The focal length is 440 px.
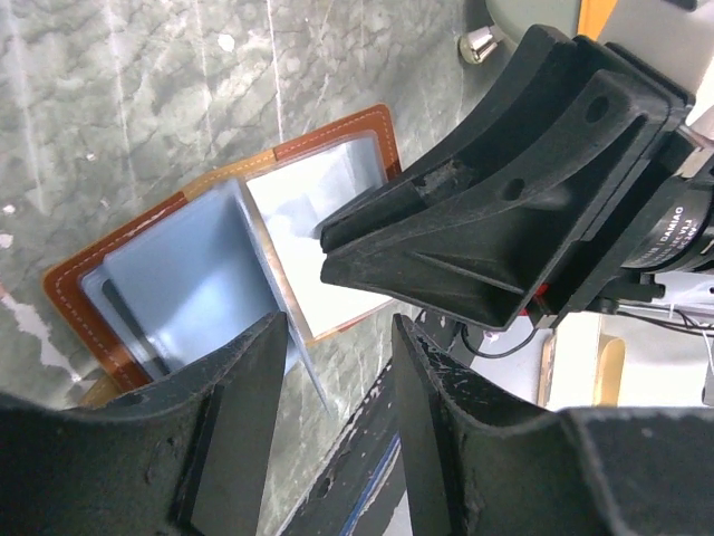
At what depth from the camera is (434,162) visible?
0.583 feet

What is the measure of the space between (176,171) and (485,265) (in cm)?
12.5

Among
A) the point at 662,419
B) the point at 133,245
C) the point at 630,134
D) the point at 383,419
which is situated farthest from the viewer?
the point at 383,419

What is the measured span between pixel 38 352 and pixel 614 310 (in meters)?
0.413

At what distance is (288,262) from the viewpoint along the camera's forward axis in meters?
0.197

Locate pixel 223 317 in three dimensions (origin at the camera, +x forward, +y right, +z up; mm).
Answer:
(179, -54, -19)

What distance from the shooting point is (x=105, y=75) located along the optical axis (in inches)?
5.60

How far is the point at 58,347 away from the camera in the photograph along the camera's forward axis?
139 millimetres

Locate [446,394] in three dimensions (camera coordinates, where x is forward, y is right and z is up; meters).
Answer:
(0.081, 0.017, -0.023)

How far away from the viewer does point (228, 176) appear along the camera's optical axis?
0.180 meters

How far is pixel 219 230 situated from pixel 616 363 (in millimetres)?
962

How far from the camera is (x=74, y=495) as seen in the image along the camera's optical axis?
4.2 centimetres

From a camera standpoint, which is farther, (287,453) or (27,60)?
(287,453)

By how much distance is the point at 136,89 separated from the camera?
0.495 feet

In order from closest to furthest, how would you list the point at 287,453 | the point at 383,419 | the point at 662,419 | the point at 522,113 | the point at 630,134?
the point at 662,419
the point at 630,134
the point at 522,113
the point at 287,453
the point at 383,419

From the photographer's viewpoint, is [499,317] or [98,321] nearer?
[98,321]

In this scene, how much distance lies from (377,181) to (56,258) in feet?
0.405

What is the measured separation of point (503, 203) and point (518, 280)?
0.131 feet

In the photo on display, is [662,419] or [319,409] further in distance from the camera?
[319,409]

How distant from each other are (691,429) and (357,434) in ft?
0.922

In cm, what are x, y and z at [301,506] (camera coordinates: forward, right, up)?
(25.1, -3.1, -13.6)

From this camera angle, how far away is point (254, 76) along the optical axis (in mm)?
193

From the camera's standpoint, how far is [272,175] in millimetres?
181
